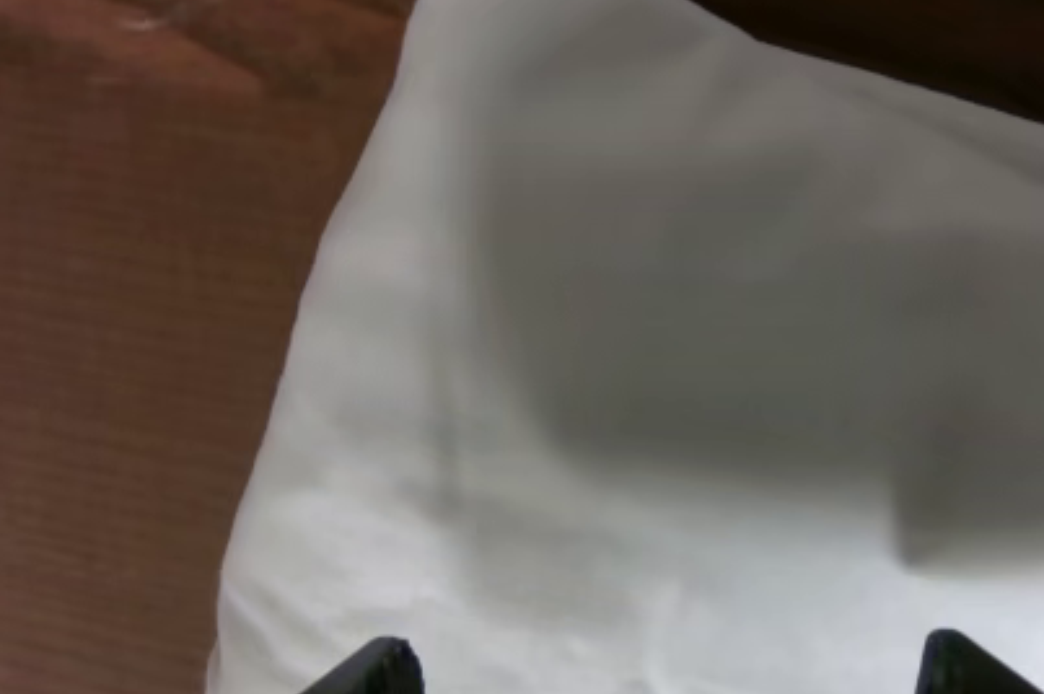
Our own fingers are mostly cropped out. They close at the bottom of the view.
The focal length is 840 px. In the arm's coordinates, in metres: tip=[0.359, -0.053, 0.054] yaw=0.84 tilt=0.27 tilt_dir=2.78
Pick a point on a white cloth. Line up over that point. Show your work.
White cloth: at (799, 379)
Where the gripper would land: (671, 524)
Offset right in the picture ≈ 0.020 m
Offset up in the picture ≈ 0.026 m
Picture right, in the arm's axes = (cos(yaw), sin(yaw)) = (cos(0.84), sin(0.84)) = (0.667, 0.745)
Picture up, in the arm's axes = (-sin(yaw), cos(yaw)) = (-0.745, 0.667)
Move = offset right × picture right + offset up × picture up = 0.020 × (0.667, 0.745) + 0.026 × (-0.745, 0.667) = (-0.006, 0.032) m
Target = tip + move = (0.359, -0.053) + (-0.006, 0.032) = (0.353, -0.021) m
Distance to move = √((-0.006)² + 0.032²) = 0.033 m
Already lined up (within 0.02 m)? 0.033 ≥ 0.02, so no
